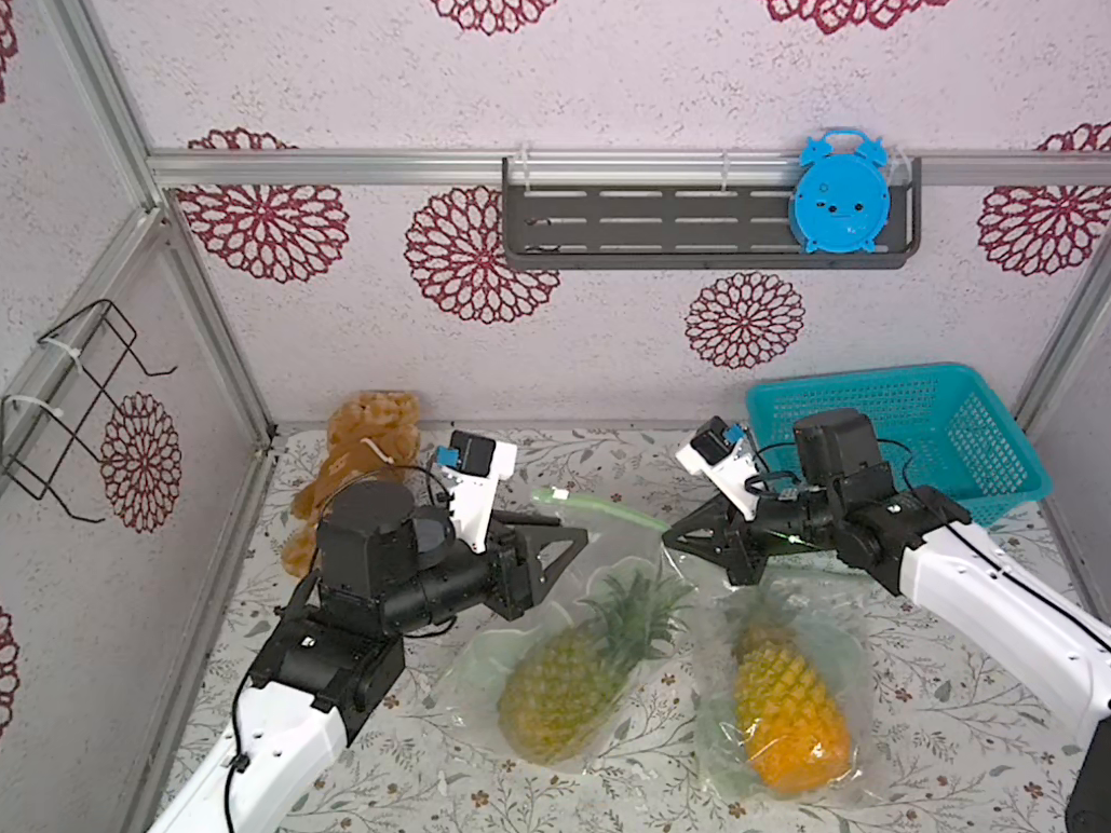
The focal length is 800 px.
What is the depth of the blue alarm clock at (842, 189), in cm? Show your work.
Actual span ≈ 10.8 cm
Endpoints: (793, 189), (890, 189)
Span in the image = 890 - 793 = 97 px
Depth = focal length * actual span / span in the image = 800 * 10.8 / 97 = 89.1 cm
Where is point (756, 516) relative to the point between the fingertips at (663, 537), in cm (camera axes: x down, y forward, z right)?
-2.3, -7.4, 7.9
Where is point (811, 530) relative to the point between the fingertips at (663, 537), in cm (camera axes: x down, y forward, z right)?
-1.1, -8.7, 12.5
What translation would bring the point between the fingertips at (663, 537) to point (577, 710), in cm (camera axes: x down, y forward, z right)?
17.8, 2.0, -8.7
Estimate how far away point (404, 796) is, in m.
0.88
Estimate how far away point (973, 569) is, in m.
0.57
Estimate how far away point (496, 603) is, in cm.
65.4
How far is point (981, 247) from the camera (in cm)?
105.6
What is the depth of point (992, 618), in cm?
54.4
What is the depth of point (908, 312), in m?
1.13
